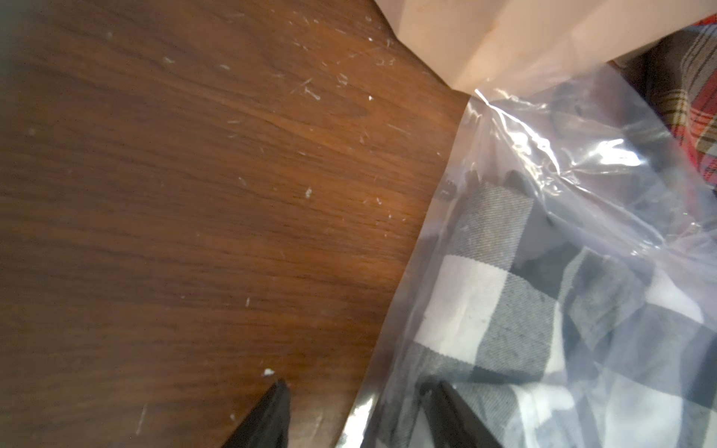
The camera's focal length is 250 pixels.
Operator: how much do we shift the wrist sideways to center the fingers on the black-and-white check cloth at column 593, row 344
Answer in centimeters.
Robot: Right by 11.8 centimeters.
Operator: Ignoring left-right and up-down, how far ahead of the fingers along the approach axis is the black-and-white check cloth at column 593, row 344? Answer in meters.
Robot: 0.027 meters.
